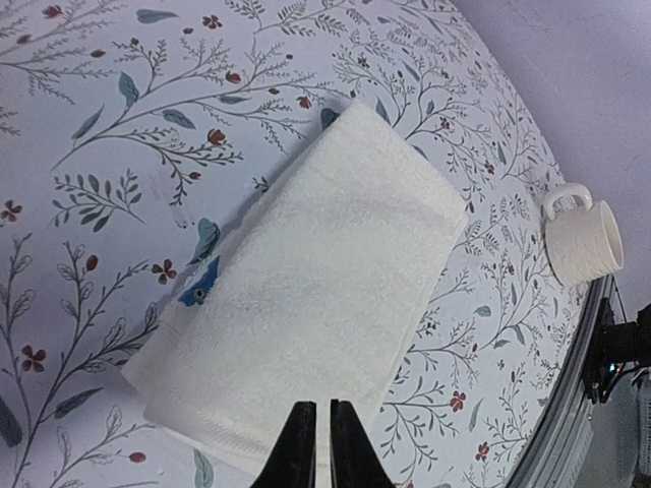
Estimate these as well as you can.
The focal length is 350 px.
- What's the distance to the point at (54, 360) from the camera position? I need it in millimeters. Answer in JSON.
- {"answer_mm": 123}
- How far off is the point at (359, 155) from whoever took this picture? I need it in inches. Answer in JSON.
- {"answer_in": 9.2}
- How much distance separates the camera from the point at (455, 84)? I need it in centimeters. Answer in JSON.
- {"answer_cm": 37.4}
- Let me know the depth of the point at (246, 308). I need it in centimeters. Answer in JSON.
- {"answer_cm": 16.8}
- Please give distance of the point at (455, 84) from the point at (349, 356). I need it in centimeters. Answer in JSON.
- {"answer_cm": 34.7}
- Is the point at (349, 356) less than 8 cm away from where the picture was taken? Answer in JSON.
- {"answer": false}
